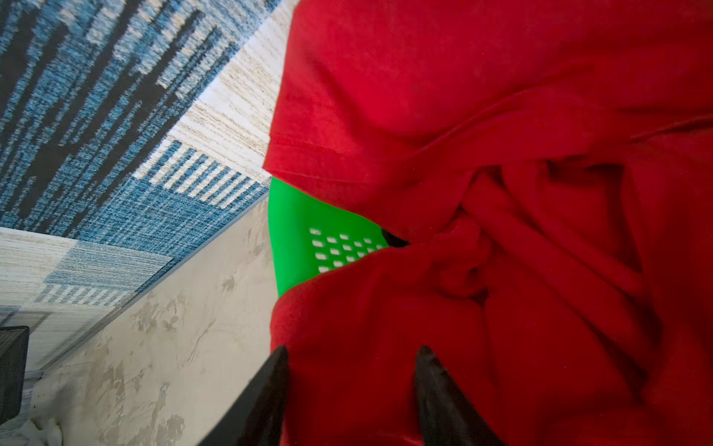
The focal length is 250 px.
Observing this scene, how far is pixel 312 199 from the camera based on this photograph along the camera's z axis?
0.482 feet

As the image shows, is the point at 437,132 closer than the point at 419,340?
No

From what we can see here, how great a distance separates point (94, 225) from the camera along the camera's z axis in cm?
30.2

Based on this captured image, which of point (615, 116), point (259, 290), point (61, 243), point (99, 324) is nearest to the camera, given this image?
point (615, 116)

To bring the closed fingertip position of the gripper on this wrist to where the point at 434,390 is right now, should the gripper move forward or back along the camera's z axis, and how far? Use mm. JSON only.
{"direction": "back", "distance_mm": 22}

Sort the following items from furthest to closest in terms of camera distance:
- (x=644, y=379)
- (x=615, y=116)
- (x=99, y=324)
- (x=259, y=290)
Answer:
1. (x=99, y=324)
2. (x=259, y=290)
3. (x=615, y=116)
4. (x=644, y=379)

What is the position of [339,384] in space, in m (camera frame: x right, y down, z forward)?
(-0.005, 0.051, 0.084)

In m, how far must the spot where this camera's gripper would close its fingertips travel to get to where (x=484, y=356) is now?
0.056

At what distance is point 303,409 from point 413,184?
0.353 ft

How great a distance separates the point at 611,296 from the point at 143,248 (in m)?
0.482

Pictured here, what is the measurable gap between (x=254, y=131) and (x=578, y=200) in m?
0.262

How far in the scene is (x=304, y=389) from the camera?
8.2cm

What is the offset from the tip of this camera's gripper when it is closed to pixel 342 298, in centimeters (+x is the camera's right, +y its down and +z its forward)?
(-0.3, -2.1, 1.0)

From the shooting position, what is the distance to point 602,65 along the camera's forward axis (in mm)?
108

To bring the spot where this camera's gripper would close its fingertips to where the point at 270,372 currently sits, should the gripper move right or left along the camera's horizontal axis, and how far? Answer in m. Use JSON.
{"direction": "left", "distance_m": 0.024}

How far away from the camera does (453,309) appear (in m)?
0.114

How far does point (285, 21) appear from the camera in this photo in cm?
19.1

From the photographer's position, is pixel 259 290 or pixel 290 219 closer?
pixel 290 219

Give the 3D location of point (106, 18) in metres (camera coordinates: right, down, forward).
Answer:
(-0.160, -0.123, 0.162)

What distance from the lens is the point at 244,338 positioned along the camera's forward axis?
26.6cm

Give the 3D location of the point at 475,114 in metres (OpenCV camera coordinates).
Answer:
(0.058, -0.047, 0.119)

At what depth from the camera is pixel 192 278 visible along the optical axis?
0.343m

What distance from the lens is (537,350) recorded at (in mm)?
96

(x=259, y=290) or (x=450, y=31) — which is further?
(x=259, y=290)

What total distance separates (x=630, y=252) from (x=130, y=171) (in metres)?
0.376

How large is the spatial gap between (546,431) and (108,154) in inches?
13.99

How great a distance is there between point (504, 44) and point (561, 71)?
28mm
